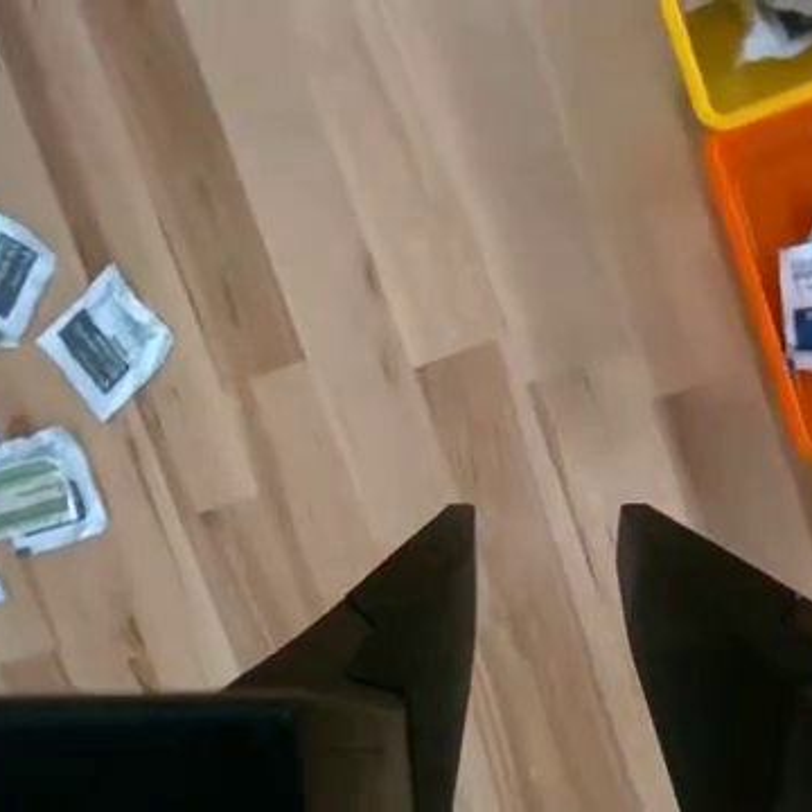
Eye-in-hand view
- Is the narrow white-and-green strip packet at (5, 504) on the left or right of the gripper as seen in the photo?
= left
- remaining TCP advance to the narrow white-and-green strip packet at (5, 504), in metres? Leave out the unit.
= 0.22
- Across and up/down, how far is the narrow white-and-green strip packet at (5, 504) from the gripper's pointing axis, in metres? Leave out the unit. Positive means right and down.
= [-0.24, 0.11]
